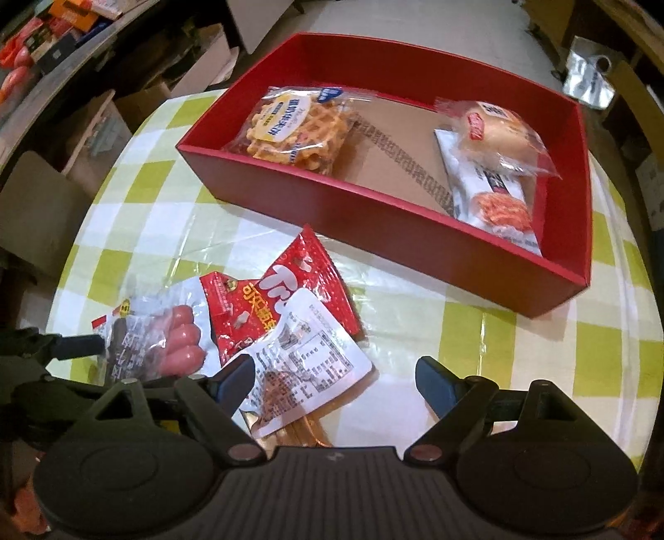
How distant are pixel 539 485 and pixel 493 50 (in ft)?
3.633

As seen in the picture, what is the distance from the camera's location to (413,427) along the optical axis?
171 mm

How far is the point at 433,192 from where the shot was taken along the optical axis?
0.218m

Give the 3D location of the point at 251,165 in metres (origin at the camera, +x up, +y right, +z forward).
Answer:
(0.072, -0.049, 0.168)

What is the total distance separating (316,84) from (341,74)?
0.112 ft

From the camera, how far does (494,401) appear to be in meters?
0.077

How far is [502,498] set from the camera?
0.125 feet

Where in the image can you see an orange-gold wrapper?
(303,428)

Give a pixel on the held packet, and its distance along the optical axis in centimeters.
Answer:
(125, 345), 19.1 centimeters

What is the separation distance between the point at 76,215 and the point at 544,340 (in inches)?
19.95

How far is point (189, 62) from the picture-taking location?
0.467 metres

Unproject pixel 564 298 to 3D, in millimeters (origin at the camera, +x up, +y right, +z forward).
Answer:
(-6, 128, 137)

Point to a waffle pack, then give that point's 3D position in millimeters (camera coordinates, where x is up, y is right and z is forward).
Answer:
[299, 125], at (117, -25, 200)

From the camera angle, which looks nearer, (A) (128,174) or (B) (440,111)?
(B) (440,111)

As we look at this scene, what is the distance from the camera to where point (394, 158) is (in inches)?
9.16

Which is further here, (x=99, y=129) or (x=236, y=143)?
(x=99, y=129)

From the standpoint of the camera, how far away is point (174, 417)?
77mm

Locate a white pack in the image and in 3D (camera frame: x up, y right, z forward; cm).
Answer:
[494, 200], at (5.7, 10.3, 17.5)

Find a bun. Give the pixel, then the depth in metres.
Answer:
[498,129], 0.167 metres

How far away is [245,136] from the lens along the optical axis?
211 millimetres

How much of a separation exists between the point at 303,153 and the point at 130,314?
7.21 inches

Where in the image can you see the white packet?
(316,362)

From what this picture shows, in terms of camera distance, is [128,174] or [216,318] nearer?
[216,318]
